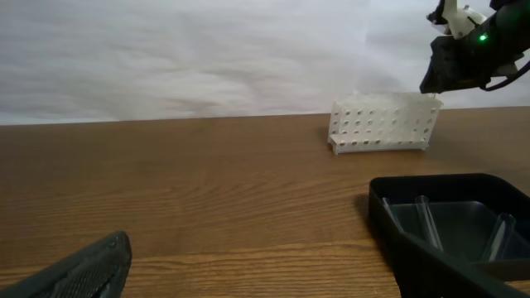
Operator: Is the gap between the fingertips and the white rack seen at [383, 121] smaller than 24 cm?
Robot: No
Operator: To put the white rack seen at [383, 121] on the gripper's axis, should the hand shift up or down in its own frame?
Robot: Down
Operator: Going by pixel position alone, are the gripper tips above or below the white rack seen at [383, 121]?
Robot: Below
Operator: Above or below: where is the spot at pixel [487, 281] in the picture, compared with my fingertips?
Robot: Below
